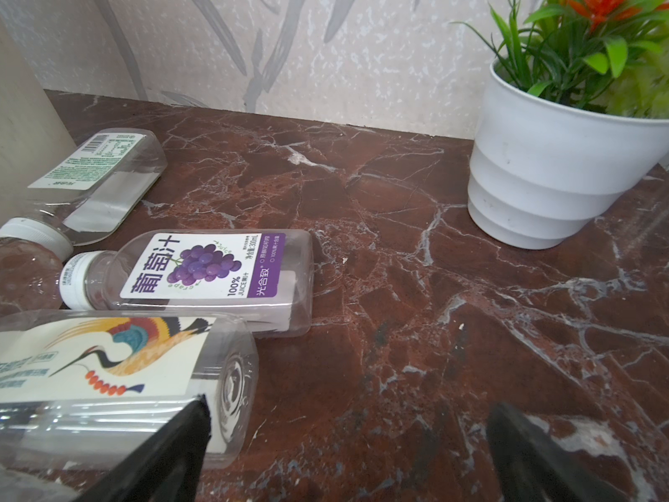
### Please estimate how far the white flower pot near (562, 174) lies from the crane-labelled bottle near (83, 365). No need to be exact.
0.28 meters.

### I'd like to know the distance between the surface at (588, 407) and the grape-juice bottle near (214, 269). No need to be exact.
0.24 meters.

### Compare the depth of the surface at (588, 407) and the crane-labelled bottle near (83, 365). Which is farther?
The surface at (588, 407).

### Who's closer to the camera, the surface at (182, 344) or the white flower pot near (562, 174)?
The surface at (182, 344).

### Which lies at a shorter distance from the camera: the surface at (609, 180) or the surface at (9, 344)?
The surface at (9, 344).

### What's the depth to the grape-juice bottle near (214, 269)? No need to be exact.
0.19 meters.

